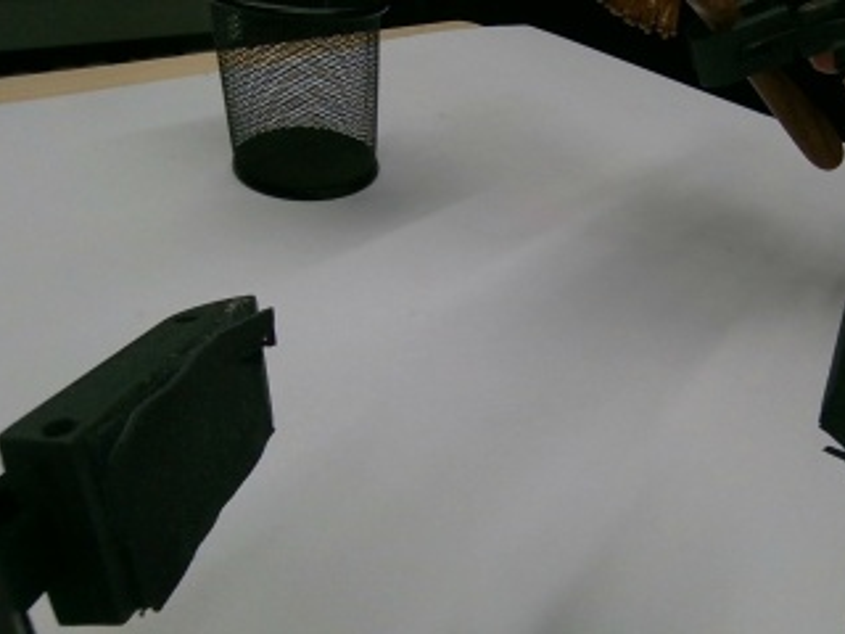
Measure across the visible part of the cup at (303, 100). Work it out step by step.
Real size ~ 7.6 cm
Edge pixels: (225, 100), (376, 100)
Apparent size = 376 - 225 = 151 px
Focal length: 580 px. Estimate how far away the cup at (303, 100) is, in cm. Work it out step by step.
Distance from the camera = focal length * real size / apparent size = 580 * 7.6 / 151 = 29.2 cm
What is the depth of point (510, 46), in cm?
59.9
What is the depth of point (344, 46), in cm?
27.8
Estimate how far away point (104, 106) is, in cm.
36.1
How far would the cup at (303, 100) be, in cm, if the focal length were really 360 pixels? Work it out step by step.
Distance from the camera = focal length * real size / apparent size = 360 * 7.6 / 151 = 18.1 cm
